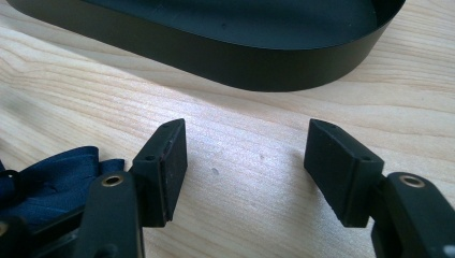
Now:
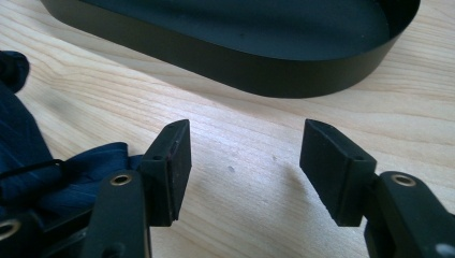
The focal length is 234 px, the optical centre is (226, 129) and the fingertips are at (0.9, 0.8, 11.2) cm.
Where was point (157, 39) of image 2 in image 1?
[130, 30]
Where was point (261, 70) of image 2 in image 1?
[245, 62]
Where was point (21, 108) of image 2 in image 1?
out of view
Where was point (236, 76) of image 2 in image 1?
[219, 70]
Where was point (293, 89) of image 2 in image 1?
[280, 82]
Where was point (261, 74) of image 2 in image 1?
[245, 66]
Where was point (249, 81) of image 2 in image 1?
[233, 74]
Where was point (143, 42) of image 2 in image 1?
[115, 34]
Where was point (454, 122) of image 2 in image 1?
[445, 112]
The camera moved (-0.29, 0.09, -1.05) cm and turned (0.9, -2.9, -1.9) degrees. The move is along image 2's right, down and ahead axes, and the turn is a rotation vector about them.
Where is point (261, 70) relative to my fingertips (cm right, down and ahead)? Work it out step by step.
Match in image 1: (245, 62)
Lens distortion: small
With the camera's turn undone = (245, 62) rotated by (-0.9, 2.9, 1.9) degrees = (259, 66)
Shift in y = 66 - 70 = -4 px, too small to triangulate
Depth by eye: about 12.0 cm
Right of the camera = (x - centre x) * depth / focal length = (261 - 226) * 12.0 / 234 = 1.8 cm
Down from the camera = (y - centre y) * depth / focal length = (70 - 129) * 12.0 / 234 = -3.0 cm
Offset = (right, down, depth) - fingertips = (1.8, -3.0, 12.0) - (0.9, 0.8, 11.2) = (0.9, -3.8, 0.8) cm
Between the fingers? no
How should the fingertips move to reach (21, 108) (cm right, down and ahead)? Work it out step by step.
Match in image 1: out of view, so can't triangulate
Depth by eye: about 9.8 cm
Right of the camera = (x - centre x) * depth / focal length = (21 - 226) * 9.8 / 234 = -8.6 cm
Down from the camera = (y - centre y) * depth / focal length = (108 - 129) * 9.8 / 234 = -0.9 cm
Offset = (right, down, depth) - fingertips = (-8.6, -0.9, 9.8) - (0.9, 0.8, 11.2) = (-9.5, -1.7, -1.4) cm
Between the fingers? no
